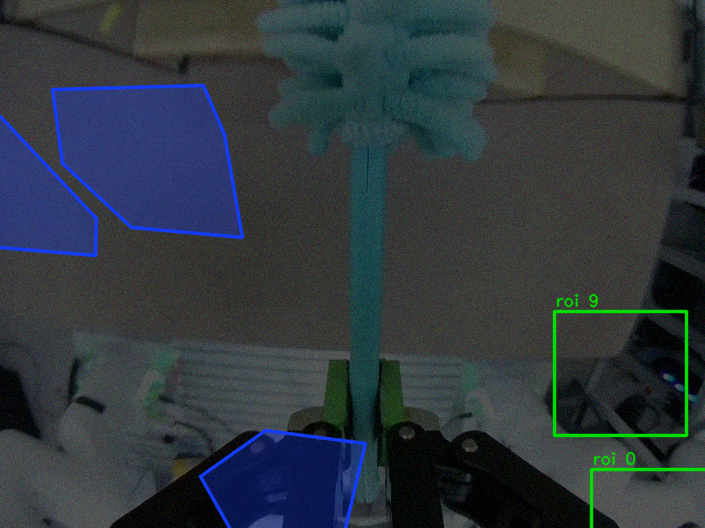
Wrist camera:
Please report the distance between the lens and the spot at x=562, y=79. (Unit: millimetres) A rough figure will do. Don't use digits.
four hundred ninety millimetres

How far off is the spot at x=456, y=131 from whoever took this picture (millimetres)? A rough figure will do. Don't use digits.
one hundred twenty millimetres

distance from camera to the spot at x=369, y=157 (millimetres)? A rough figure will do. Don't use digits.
one hundred seventeen millimetres

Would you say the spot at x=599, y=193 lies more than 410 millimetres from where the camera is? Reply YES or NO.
YES

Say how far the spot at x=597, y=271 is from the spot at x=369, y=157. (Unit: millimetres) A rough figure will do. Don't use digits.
six hundred forty-one millimetres

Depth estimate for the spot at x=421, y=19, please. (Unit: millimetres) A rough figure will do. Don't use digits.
one hundred six millimetres

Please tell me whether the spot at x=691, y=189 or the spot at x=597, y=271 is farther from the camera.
the spot at x=691, y=189

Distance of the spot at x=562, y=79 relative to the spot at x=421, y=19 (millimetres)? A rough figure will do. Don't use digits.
five hundred eighteen millimetres

